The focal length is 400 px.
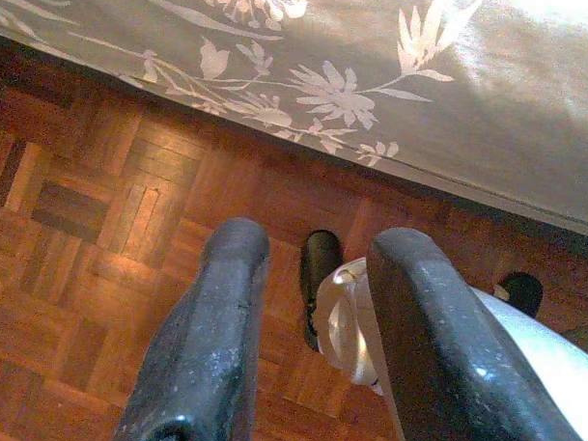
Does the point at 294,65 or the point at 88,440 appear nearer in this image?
the point at 294,65

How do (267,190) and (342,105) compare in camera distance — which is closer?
(342,105)

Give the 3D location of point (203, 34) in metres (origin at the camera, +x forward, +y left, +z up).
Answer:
(0.314, 0.074, 0.151)

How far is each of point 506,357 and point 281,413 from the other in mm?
724

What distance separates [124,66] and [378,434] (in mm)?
702

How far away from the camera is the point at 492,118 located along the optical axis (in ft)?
0.966

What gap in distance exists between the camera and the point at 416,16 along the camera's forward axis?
0.837ft

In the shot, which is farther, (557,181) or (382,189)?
(382,189)

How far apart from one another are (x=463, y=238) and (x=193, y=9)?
1.858ft

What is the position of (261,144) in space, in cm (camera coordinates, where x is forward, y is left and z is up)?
(67.9, 5.8, 13.2)

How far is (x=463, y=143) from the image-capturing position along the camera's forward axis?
0.337 metres

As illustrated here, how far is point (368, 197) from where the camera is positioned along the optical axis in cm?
67.6

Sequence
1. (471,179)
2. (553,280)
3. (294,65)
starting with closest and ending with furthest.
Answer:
(294,65), (471,179), (553,280)

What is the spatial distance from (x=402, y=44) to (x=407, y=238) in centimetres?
22.2

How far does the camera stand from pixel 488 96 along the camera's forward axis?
0.277 metres

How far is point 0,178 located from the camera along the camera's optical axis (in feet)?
2.308

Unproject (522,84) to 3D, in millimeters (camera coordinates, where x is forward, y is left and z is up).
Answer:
(264, -156, 93)

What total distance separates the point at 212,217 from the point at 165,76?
0.313 m

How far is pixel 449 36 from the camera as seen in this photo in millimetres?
257

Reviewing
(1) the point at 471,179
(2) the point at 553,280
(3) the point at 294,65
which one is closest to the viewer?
(3) the point at 294,65

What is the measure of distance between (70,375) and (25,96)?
51.6 cm

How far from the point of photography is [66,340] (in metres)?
0.702

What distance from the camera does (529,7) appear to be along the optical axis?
0.792 ft
